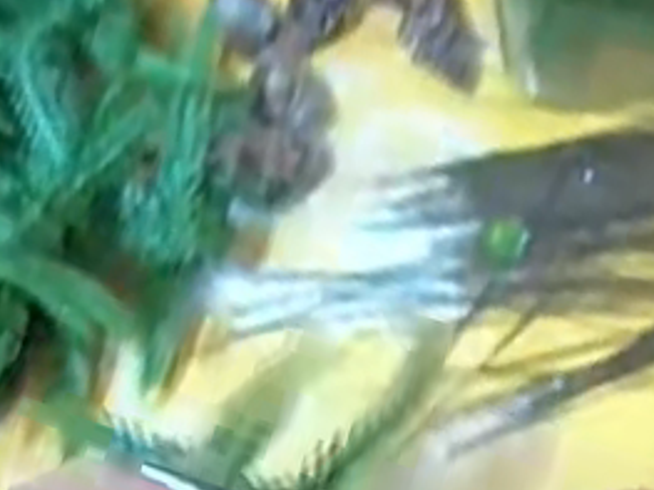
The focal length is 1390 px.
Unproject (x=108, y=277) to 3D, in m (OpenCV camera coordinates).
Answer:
(-0.067, 0.010, 0.435)

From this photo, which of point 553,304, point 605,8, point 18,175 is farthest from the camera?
point 605,8

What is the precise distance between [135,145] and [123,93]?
25 mm

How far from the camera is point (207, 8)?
0.518 metres

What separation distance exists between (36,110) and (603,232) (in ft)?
0.618

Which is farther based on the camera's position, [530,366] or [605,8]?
[605,8]

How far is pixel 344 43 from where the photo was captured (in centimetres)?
51.1

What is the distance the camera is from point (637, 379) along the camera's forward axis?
433mm

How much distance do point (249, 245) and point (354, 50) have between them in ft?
0.292

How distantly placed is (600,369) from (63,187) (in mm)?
173

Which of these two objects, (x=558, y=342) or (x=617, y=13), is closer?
(x=558, y=342)

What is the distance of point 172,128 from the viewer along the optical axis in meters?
0.432

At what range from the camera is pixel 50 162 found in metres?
0.406

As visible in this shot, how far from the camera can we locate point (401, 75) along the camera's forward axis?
0.504m

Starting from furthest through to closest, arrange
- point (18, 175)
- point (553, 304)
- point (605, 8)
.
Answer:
point (605, 8) → point (553, 304) → point (18, 175)

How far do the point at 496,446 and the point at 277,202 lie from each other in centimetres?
11.6

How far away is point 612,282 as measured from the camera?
45.0 cm

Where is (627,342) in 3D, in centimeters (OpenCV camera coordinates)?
(9.6, 3.1, 44.0)

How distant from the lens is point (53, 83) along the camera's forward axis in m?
0.433

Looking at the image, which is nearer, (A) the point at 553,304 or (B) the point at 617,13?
(A) the point at 553,304

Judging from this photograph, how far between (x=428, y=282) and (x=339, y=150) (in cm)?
6.3

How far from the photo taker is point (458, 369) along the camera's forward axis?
17.11 inches

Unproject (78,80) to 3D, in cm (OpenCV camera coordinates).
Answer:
(-7.7, -5.2, 43.9)
